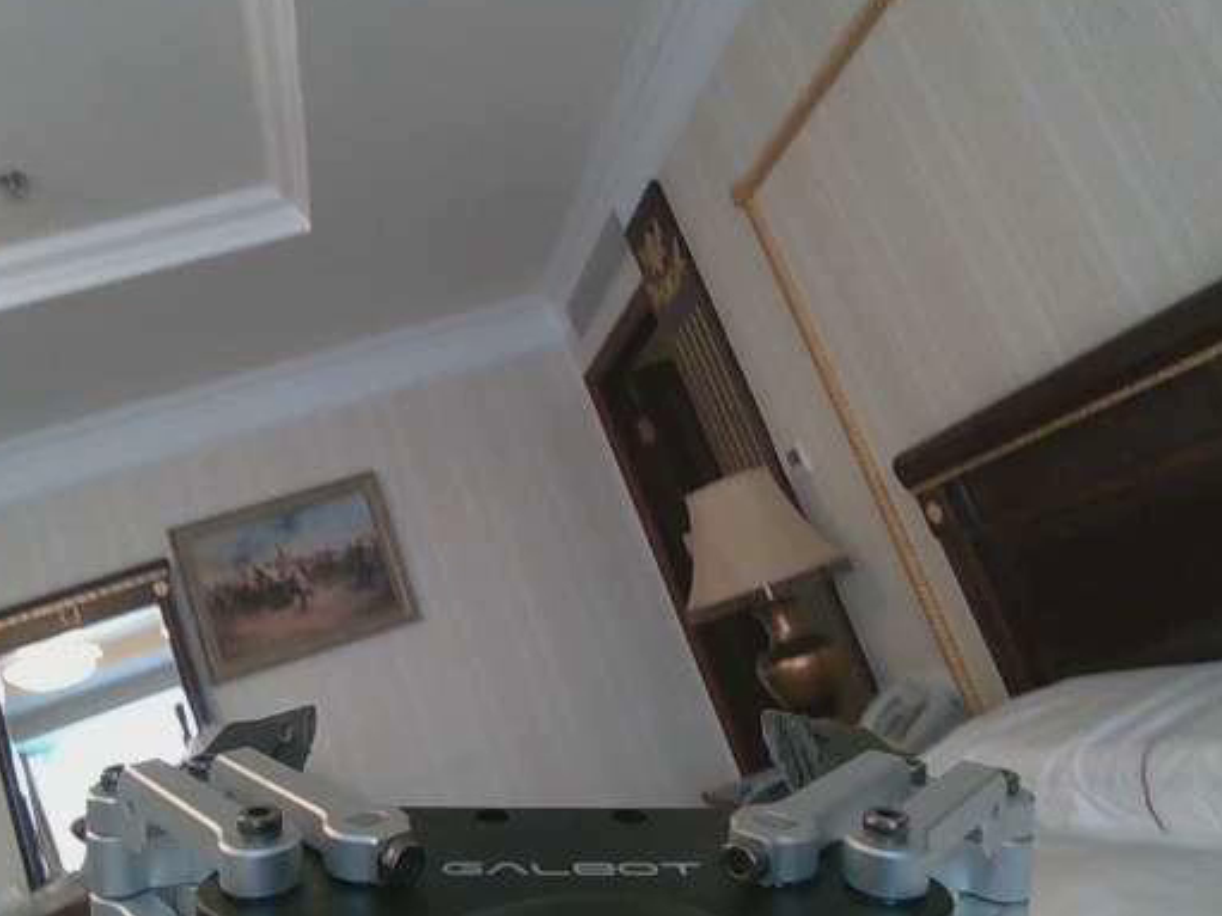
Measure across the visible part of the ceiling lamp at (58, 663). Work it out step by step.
Physical size ≈ 33.1 cm
Opposite edges: (5, 680), (101, 650)
Size in pixels = √((101 - 5)² + (680 - 650)²) = 101 px
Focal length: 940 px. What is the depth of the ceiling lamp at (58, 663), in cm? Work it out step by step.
Distance = focal length · physical size / size in pixels = 940 · 33.1 / 101 = 308.1 cm
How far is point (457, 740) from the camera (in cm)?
341.9
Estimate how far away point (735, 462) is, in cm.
280.0
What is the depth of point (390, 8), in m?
2.073
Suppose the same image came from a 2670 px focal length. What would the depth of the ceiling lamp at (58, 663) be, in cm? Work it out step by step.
Distance = focal length · physical size / size in pixels = 2670 · 33.1 / 101 = 875.0 cm
